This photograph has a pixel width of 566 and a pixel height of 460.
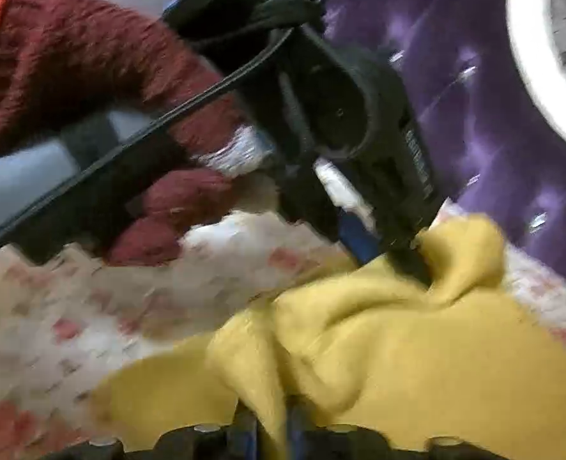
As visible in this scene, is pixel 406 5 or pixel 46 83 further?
pixel 406 5

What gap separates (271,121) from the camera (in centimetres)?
18.0

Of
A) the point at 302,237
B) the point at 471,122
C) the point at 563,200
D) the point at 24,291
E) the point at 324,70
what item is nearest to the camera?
the point at 324,70

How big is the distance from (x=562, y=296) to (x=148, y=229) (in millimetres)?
352

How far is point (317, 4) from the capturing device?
0.17 metres

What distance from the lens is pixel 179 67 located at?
16.0cm

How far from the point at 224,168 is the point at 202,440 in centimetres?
11.1

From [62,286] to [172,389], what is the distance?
0.317 ft

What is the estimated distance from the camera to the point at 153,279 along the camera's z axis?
24.6cm

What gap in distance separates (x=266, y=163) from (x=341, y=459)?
4.92 inches

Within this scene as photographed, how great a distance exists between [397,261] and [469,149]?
0.32m

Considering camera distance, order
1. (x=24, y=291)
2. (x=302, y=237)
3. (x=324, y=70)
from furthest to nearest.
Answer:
1. (x=302, y=237)
2. (x=24, y=291)
3. (x=324, y=70)

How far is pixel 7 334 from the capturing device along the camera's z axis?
17.2 centimetres

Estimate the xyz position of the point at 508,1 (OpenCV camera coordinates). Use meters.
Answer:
(0.269, -0.285, 0.482)

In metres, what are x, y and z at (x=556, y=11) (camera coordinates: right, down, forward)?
(0.315, -0.268, 0.447)

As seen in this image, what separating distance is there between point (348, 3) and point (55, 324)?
54.1 centimetres

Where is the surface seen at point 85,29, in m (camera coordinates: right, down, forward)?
(-0.068, -0.073, 0.146)

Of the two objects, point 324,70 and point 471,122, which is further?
point 471,122

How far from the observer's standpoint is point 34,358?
165mm

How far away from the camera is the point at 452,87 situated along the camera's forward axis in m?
0.51

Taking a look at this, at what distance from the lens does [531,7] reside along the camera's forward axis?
1.531 ft

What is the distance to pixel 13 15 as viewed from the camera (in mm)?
136

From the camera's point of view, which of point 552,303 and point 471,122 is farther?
point 471,122
